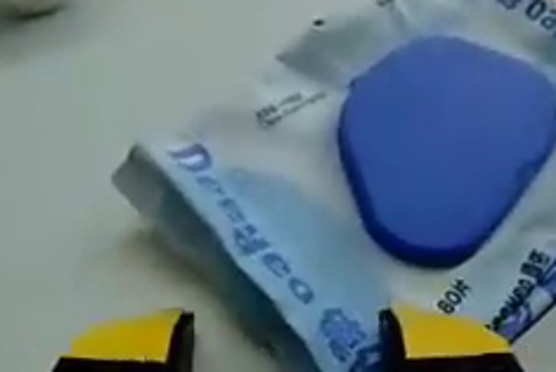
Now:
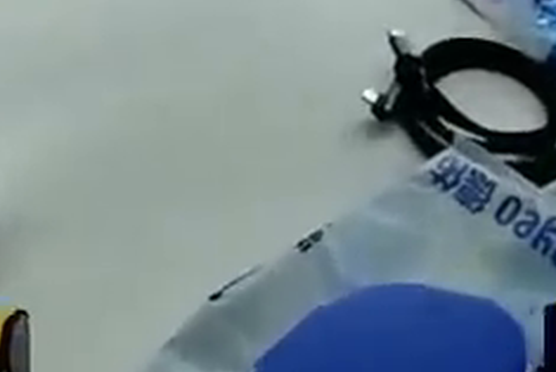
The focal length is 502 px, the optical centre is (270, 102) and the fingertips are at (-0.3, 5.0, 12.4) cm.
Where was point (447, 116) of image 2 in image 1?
out of view
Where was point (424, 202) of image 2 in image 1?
out of view
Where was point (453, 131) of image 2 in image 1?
out of view
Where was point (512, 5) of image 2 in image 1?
out of view
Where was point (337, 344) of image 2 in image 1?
[417, 78]
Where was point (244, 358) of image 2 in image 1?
[341, 79]
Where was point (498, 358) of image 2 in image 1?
[541, 110]
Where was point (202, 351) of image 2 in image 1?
[306, 67]
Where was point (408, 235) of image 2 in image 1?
[460, 13]
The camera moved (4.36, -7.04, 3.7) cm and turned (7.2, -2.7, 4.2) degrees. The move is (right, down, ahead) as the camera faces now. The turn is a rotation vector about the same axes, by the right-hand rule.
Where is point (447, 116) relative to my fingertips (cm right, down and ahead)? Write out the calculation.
Same point in image 1: out of view, so can't triangulate
Depth ≈ 22.5 cm
Right of the camera ≈ 8.3 cm
Down from the camera ≈ 0.7 cm
From the fingertips = (right, down, depth) − fingertips = (8.3, 0.7, 22.5) − (-0.3, 5.0, 12.4) = (8.6, -4.3, 10.1) cm
Is that point where the fingertips would close? no
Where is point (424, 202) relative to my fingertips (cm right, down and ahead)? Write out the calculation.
Same point in image 1: out of view, so can't triangulate
Depth ≈ 19.2 cm
Right of the camera ≈ 6.2 cm
Down from the camera ≈ 4.0 cm
From the fingertips = (right, down, depth) − fingertips = (6.2, 4.0, 19.2) − (-0.3, 5.0, 12.4) = (6.5, -1.0, 6.8) cm
Is that point where the fingertips would close? no
